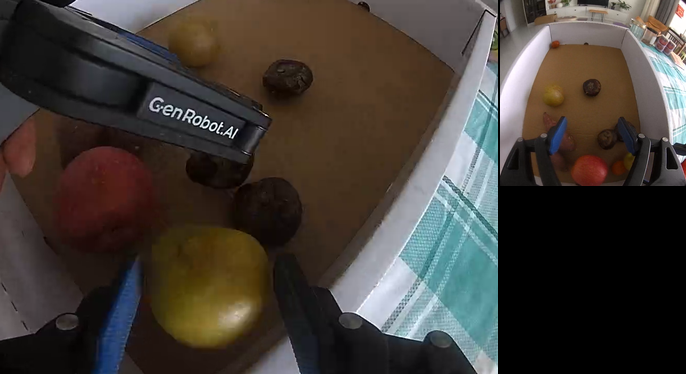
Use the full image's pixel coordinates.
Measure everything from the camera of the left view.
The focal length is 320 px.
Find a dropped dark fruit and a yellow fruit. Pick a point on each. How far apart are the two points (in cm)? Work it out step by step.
Dropped dark fruit: pixel (217, 172), depth ≈ 19.5 cm
Yellow fruit: pixel (210, 283), depth ≈ 10.4 cm
Gap across the image ≈ 4.0 cm
Depth gap = 19.5 - 10.4 = 9.1 cm
Straight-line distance = √(gap across the image² + depth gap²) = √(4.0² + 9.1²) = 9.9 cm
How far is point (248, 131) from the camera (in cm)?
10.5
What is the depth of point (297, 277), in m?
0.10
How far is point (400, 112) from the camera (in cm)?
25.6
